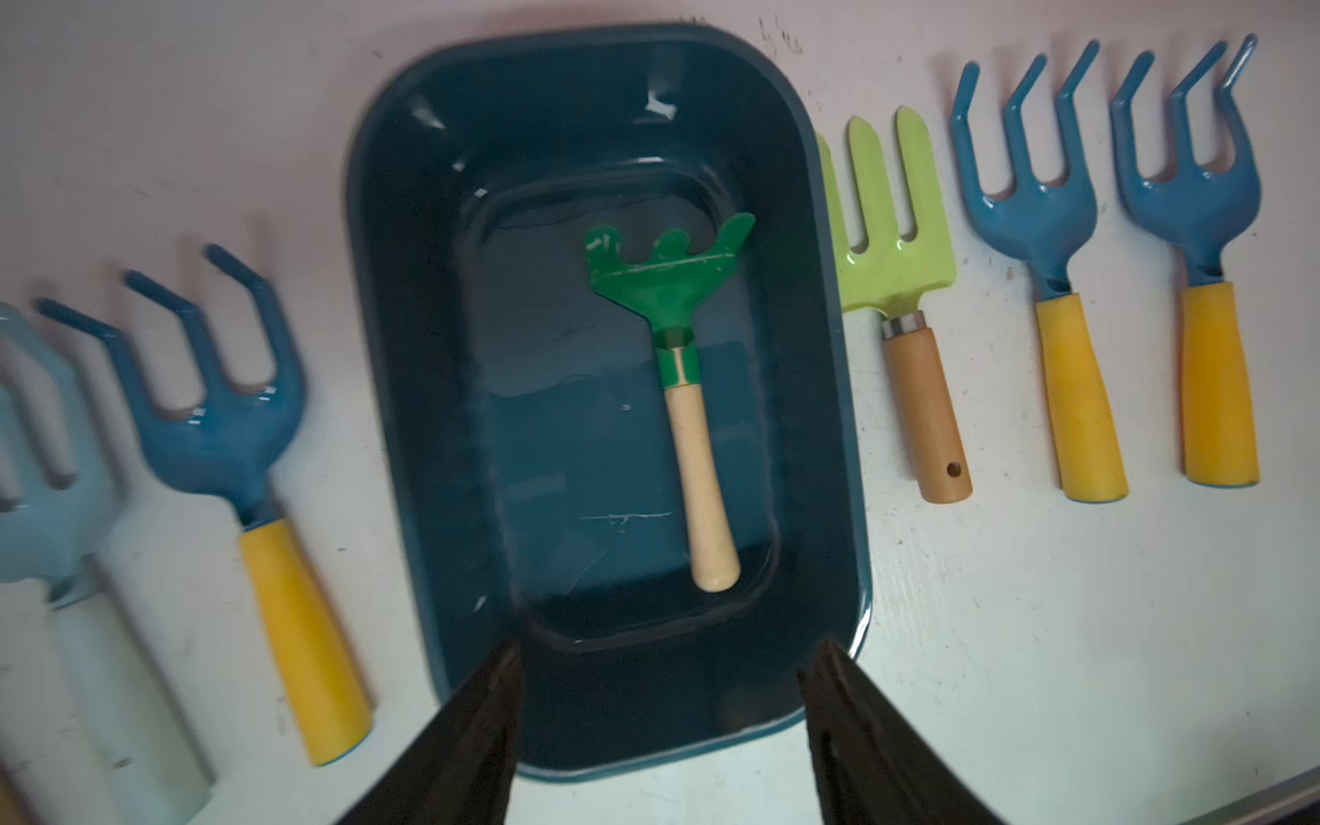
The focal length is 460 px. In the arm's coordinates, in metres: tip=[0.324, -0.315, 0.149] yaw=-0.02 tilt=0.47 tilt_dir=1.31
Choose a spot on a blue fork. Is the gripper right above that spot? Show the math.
Blue fork: pixel (1198, 207)
Going straight down, the gripper lands at: (628, 512)
Offset right in the picture ≈ 0.306 m
Offset up in the picture ≈ 0.146 m
Picture right, in the arm's axes = (cos(yaw), sin(yaw)) = (cos(-0.02), sin(-0.02)) = (1.000, -0.020)
Picture up, in the arm's axes = (-sin(yaw), cos(yaw)) = (0.020, 1.000)
Move = offset right × picture right + offset up × picture up = 0.306 × (1.000, -0.020) + 0.146 × (0.020, 1.000) = (0.309, 0.140) m
New position = tip + move = (0.324, -0.315) + (0.309, 0.140) = (0.633, -0.175) m
Length of the move = √(0.309² + 0.140²) = 0.339 m
Lined up (within 0.02 m)? 0.339 ≥ 0.02, so no
